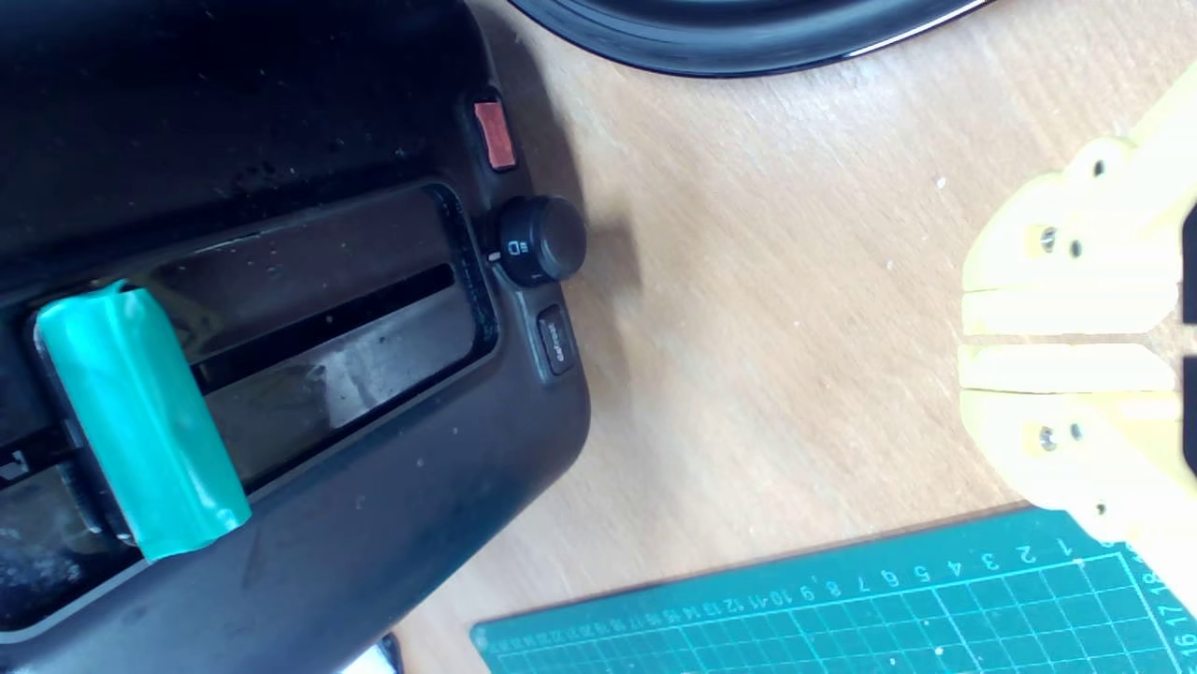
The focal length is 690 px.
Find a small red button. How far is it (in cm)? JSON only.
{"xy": [488, 110], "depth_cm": 28.1}
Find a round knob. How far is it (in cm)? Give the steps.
Pixel: (542, 230)
Edges: (540, 197), (546, 282)
Span in the image = √((546 - 540)² + (282 - 197)²) = 85 px
Real span ≈ 3.4 cm
Depth = focal length · real span / span in the image = 690 · 3.4 / 85 = 27.6 cm
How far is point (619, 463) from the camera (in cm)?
38.8
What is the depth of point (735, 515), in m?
0.355
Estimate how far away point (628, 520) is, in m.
0.398
